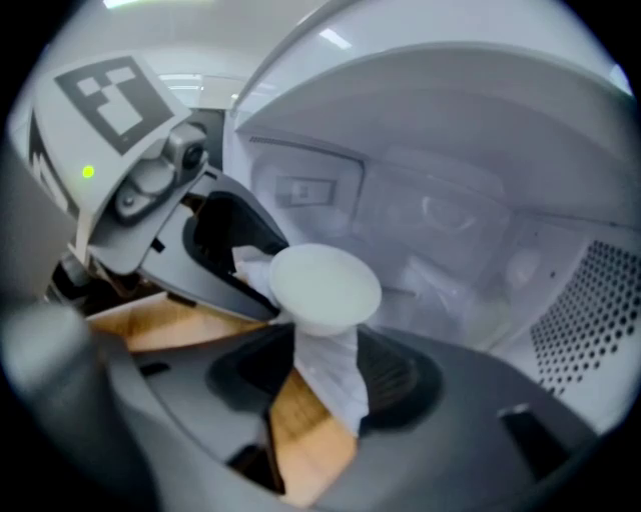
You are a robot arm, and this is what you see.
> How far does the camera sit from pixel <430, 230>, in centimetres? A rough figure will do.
I'd say 25 cm.
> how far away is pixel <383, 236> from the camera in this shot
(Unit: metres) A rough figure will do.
The depth is 0.32 m.
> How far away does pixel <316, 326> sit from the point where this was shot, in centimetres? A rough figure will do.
Maybe 10 cm.
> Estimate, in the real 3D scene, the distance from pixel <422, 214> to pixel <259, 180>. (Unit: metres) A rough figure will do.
Roughly 0.28 m.
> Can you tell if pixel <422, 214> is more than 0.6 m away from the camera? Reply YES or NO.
NO
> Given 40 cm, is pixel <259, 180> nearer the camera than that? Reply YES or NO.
YES
